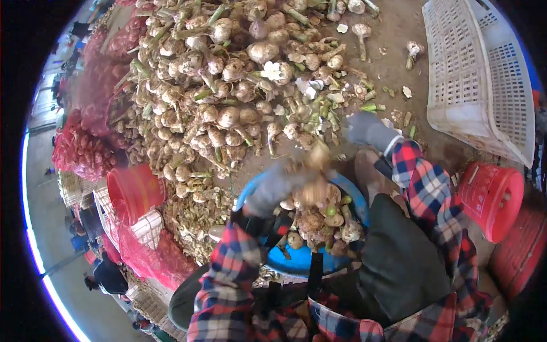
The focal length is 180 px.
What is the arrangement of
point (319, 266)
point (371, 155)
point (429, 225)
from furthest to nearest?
point (371, 155) > point (319, 266) > point (429, 225)

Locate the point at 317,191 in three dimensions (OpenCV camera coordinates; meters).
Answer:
(0.043, 0.030, 0.264)

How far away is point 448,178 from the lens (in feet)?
0.671

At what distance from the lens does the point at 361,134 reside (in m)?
0.334

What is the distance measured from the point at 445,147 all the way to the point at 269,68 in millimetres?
611

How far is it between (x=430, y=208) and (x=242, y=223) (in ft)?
1.002

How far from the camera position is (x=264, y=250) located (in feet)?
0.975

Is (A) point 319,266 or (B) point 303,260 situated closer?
(A) point 319,266

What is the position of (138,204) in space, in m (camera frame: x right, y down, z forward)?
(-0.592, 0.129, 0.488)

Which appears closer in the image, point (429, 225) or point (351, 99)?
point (429, 225)

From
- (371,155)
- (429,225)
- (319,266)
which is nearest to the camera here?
(429,225)

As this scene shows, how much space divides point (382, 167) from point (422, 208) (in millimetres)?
131

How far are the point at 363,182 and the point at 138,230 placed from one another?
981 mm

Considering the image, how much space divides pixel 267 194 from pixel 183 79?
37.9 cm

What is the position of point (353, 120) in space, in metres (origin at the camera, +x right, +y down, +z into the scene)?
(0.135, -0.109, 0.343)

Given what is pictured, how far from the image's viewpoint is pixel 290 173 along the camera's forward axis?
9.90 inches

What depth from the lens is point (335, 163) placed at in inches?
19.82

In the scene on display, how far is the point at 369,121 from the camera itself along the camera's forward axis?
0.316 metres

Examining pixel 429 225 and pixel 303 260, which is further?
pixel 303 260

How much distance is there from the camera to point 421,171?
23.0cm

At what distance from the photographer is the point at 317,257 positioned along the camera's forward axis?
1.350 feet

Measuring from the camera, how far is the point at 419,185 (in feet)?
0.772

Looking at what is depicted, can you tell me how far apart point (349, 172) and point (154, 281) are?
2083 mm
